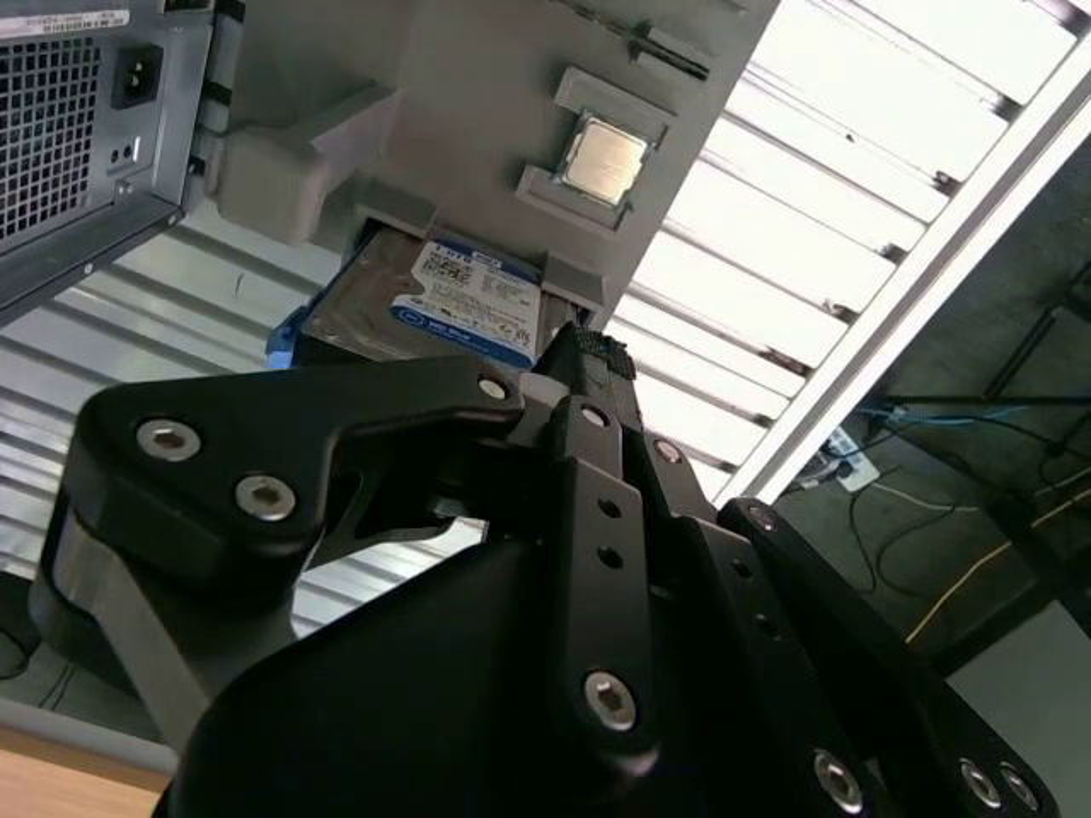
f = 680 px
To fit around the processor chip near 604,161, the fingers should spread 1.4 inches.
